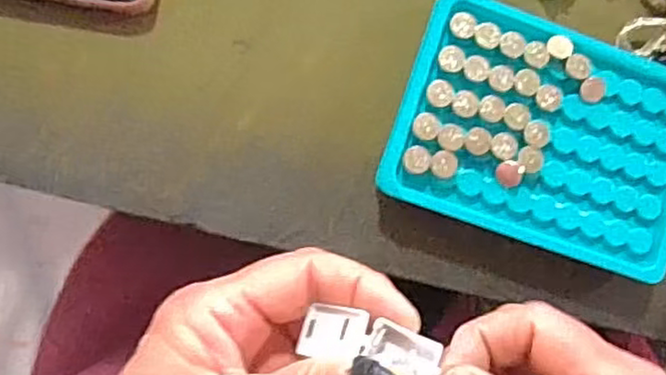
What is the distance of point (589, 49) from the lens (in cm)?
28.4

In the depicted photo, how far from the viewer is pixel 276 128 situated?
0.997ft

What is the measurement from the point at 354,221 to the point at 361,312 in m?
0.066

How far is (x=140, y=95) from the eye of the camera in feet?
1.006

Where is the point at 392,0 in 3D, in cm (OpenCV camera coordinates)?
(2.9, -8.7, 30.8)

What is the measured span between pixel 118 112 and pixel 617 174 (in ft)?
0.716

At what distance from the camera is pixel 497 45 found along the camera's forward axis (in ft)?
0.922

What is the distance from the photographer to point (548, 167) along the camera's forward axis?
0.921 ft

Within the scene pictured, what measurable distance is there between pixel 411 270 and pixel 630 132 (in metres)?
0.116

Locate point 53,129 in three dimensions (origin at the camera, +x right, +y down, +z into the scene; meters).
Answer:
(-0.113, -0.025, 0.305)

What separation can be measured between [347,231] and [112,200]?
0.320ft

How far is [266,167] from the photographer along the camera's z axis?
304 mm

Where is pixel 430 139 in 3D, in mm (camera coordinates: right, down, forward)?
(42, -20, 277)

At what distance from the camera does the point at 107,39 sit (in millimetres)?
307

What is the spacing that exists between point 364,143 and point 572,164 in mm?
93

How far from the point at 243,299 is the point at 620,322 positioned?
17.1cm

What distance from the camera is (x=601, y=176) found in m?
0.282

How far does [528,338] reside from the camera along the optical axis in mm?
233
